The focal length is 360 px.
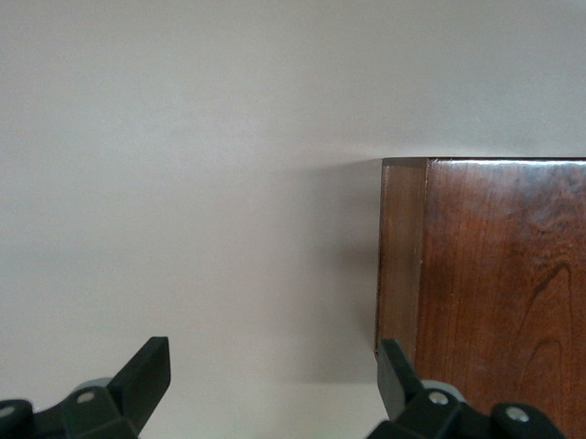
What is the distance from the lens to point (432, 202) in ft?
1.251

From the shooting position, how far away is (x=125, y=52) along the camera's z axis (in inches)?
22.03

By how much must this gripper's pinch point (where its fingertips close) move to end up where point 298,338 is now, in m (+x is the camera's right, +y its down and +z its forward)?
(0.014, 0.145, 0.473)

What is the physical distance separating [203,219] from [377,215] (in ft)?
0.966

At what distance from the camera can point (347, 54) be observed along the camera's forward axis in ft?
1.820

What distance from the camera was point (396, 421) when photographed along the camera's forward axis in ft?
0.306

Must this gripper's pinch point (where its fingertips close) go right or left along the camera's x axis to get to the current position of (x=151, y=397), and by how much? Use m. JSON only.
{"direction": "left", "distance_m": 0.045}

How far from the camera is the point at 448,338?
40.8 centimetres

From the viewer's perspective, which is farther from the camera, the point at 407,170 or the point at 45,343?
the point at 45,343

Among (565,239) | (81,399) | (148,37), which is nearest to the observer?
(81,399)

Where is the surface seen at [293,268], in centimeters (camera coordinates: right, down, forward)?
(-0.4, 7.8, 61.6)

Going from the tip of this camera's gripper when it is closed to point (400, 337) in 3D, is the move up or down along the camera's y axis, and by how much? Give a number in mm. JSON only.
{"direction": "down", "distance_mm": 90}

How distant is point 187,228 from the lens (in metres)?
0.607

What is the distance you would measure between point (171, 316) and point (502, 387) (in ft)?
1.692

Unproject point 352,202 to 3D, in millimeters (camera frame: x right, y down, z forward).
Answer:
(95, -35, 595)

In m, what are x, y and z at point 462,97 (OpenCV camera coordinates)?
(0.267, -0.202, 0.563)

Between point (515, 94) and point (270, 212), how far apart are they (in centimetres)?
43.6

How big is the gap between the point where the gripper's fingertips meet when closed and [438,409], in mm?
82

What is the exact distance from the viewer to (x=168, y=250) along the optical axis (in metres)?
0.614

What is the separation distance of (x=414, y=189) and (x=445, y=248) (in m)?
0.077

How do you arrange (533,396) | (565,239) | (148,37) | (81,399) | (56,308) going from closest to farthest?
(81,399) → (565,239) → (533,396) → (148,37) → (56,308)

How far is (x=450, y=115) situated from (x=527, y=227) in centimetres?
25.7

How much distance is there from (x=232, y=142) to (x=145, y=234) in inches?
8.64

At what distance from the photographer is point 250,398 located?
65.9cm

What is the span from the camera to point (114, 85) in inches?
22.38

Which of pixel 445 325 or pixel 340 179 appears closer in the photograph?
pixel 445 325

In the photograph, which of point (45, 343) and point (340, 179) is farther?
point (45, 343)
